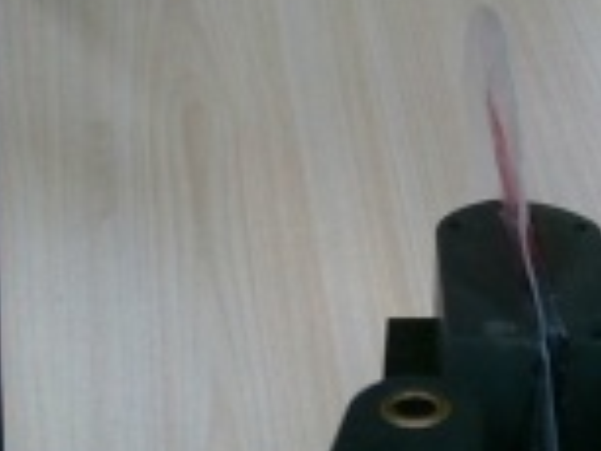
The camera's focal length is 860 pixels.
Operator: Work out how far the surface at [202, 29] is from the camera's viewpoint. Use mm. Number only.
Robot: 328
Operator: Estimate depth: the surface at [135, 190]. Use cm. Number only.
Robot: 30.8
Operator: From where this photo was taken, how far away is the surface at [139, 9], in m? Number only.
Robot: 0.334
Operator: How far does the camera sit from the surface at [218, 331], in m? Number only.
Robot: 0.288
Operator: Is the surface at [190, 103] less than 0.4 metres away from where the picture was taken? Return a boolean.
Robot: True
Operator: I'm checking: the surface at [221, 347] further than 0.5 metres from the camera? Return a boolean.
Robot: False
